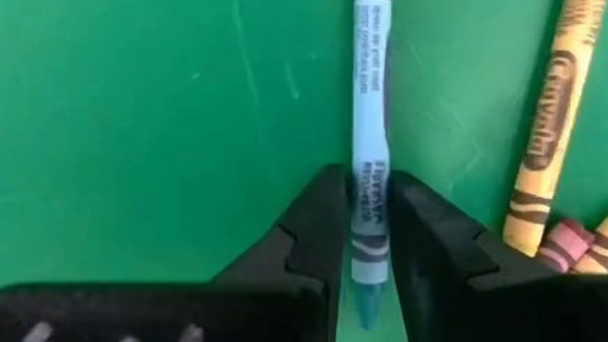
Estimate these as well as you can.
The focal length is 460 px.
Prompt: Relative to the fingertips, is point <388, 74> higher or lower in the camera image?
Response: higher

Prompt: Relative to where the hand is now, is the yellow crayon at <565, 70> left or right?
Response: right

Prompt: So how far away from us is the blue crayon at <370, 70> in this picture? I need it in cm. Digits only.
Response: 10.3

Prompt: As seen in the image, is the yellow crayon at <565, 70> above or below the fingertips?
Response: above

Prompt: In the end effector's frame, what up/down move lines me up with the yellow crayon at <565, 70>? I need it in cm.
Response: up: 2.8

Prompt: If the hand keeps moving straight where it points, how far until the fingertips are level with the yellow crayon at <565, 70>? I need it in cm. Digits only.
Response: 0.7

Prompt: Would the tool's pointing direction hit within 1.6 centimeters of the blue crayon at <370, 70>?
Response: no

